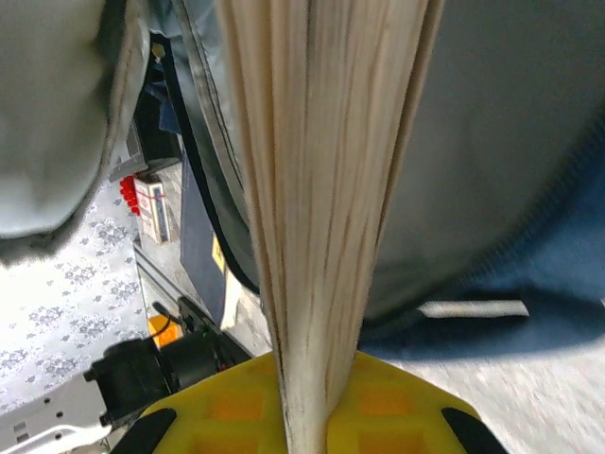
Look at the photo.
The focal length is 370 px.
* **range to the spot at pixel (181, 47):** 26.6 cm
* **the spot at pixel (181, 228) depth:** 46.7 cm
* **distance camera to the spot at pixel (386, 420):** 6.0 cm
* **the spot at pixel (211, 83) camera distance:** 26.2 cm
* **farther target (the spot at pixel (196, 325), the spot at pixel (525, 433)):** the spot at pixel (196, 325)
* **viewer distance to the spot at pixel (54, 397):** 35.4 cm
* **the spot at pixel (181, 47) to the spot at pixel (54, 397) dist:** 34.4 cm
